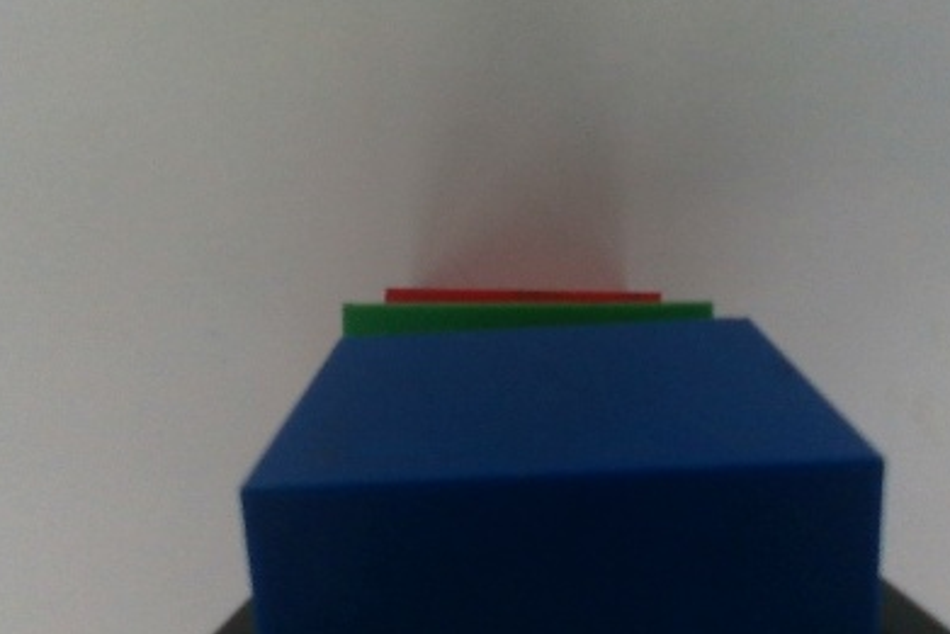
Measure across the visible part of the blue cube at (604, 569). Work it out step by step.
Real size ≈ 5.4 cm
Endpoints: (253, 569), (875, 569)
Apparent size = 875 − 253 = 622 px
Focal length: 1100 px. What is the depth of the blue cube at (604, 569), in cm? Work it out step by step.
Depth = focal length × real size ÷ apparent size = 1100 × 5.4 ÷ 622 = 9.5 cm
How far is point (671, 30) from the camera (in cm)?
23.8
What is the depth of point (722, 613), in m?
0.098
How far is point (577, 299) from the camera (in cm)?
23.4
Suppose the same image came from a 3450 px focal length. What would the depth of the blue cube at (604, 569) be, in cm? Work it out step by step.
Depth = focal length × real size ÷ apparent size = 3450 × 5.4 ÷ 622 = 30.0 cm
